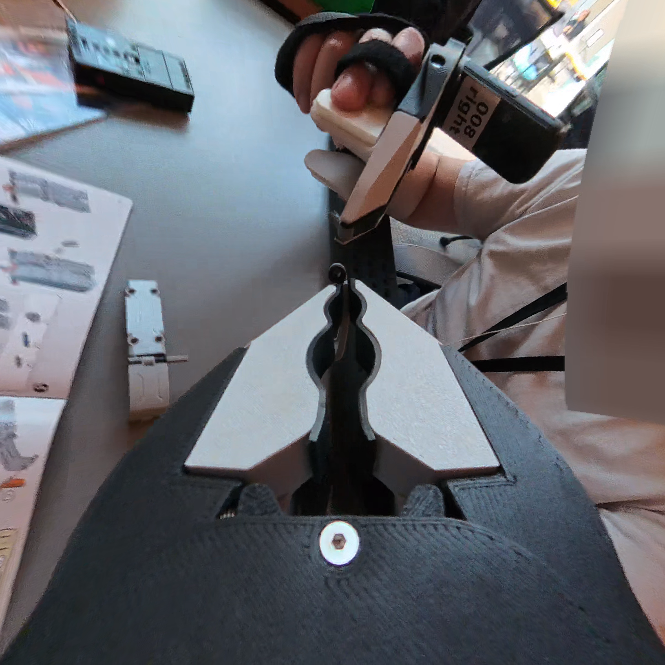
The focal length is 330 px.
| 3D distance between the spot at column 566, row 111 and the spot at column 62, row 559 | 152 in. |
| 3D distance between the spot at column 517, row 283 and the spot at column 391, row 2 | 33 in. |
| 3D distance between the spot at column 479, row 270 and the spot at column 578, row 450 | 9 in. |
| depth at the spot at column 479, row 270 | 17 in. |
